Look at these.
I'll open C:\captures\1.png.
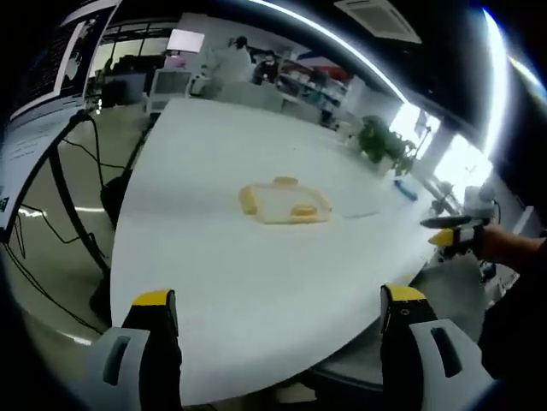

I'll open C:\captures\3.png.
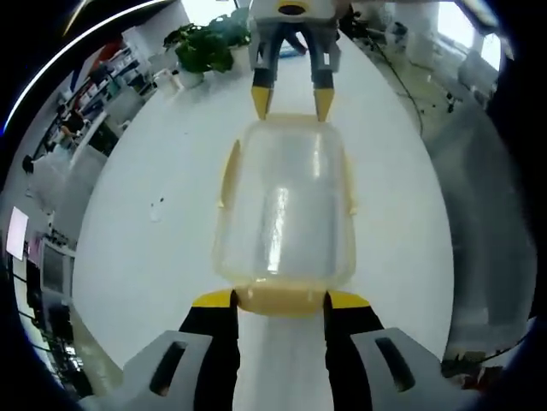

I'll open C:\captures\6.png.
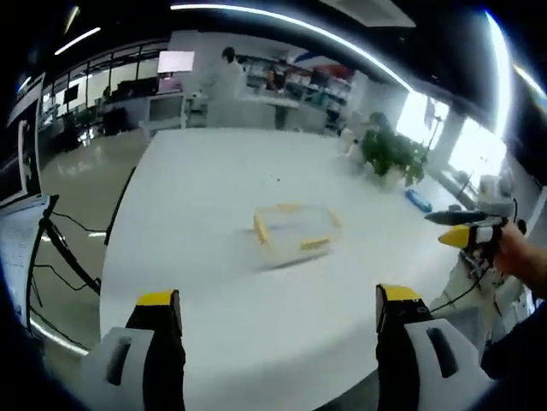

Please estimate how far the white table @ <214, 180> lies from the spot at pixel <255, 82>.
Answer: 178.2 in.
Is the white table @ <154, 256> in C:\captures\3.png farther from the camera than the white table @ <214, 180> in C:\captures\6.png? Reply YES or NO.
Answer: NO.
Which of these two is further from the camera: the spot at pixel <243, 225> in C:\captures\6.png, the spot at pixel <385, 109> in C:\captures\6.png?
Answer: The spot at pixel <385, 109> in C:\captures\6.png.
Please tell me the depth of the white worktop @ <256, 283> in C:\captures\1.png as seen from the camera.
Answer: 9.0 in.
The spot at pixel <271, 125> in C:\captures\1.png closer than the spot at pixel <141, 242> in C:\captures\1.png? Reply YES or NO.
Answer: NO.
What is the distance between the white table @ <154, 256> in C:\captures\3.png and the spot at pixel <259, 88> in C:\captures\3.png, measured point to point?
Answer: 14.0 in.
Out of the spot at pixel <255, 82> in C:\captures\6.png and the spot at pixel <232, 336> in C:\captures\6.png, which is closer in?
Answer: The spot at pixel <232, 336> in C:\captures\6.png.
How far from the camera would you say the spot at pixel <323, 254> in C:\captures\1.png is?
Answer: 12.3 in.
